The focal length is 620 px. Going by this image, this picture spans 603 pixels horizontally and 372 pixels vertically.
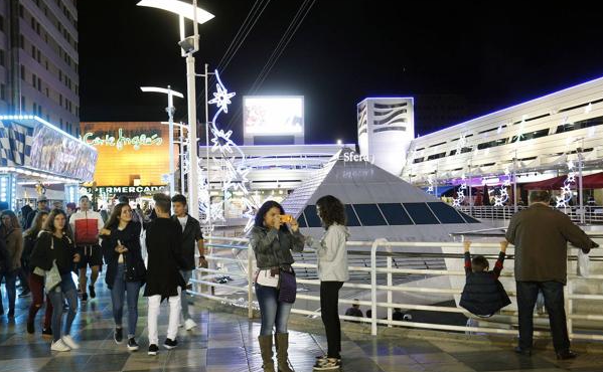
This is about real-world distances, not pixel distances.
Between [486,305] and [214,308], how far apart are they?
507 centimetres

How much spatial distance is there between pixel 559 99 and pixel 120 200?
2076 inches

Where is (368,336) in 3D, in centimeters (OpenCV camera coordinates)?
(87, 195, 801)

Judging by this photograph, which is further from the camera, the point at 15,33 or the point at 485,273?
the point at 15,33

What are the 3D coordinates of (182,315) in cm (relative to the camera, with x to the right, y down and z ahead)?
(-174, 189, 905)

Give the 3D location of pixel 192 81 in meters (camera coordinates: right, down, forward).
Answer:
(-2.35, -2.25, 13.39)

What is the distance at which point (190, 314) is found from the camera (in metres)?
10.0

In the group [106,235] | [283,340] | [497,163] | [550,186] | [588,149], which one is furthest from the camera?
[497,163]

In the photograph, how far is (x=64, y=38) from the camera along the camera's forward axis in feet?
227

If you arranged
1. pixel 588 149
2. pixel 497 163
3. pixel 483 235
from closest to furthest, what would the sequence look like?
pixel 483 235 → pixel 588 149 → pixel 497 163

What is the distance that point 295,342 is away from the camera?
7.83 meters

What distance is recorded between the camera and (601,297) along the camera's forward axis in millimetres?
6742

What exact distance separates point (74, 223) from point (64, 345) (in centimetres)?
439

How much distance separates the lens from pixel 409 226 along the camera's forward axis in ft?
84.9

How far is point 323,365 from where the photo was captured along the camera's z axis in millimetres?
6384

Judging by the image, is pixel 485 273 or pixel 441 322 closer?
pixel 485 273

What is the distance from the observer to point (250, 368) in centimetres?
659

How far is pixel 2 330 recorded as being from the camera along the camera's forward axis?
904 cm

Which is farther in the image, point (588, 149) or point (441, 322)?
point (588, 149)

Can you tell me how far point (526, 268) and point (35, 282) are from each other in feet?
20.4

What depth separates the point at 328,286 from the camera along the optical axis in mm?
6373

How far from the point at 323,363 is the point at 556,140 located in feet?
170

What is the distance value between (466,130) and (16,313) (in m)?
68.5
